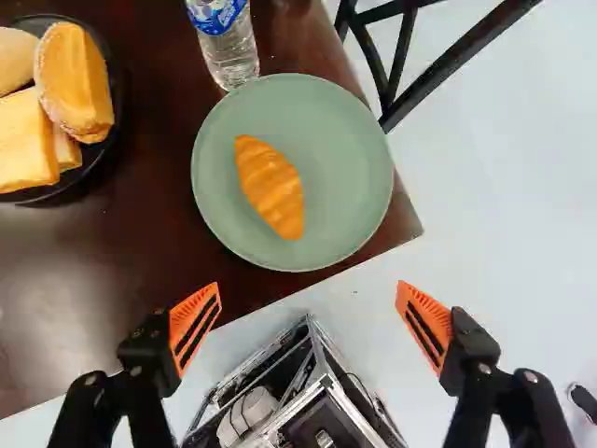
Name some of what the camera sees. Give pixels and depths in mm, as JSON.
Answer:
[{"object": "plate", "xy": [350, 209], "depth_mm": 293}, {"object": "blue-labelled bottle", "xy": [230, 50], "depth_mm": 236}]

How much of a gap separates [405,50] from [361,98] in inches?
12.25

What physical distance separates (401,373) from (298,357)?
657mm

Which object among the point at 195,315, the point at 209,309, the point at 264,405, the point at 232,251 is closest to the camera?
the point at 195,315

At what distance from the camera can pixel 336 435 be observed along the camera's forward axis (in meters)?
0.51

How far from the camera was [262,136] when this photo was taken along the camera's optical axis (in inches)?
11.42

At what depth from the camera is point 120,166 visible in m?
0.28

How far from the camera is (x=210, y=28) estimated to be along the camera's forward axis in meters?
0.20

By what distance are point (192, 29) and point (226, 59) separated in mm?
119

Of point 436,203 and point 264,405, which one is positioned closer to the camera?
point 264,405

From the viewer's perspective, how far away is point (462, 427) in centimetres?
7.9

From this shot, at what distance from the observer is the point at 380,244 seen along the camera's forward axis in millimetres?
301

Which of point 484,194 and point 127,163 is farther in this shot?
point 484,194

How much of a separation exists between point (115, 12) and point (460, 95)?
138.0 centimetres

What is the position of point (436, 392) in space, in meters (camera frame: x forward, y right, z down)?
(1.060, 0.631, 0.774)

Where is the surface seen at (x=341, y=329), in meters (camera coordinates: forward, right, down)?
(1.032, 0.167, 0.447)

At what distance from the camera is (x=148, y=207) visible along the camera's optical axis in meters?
0.28

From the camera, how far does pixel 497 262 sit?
1.09m
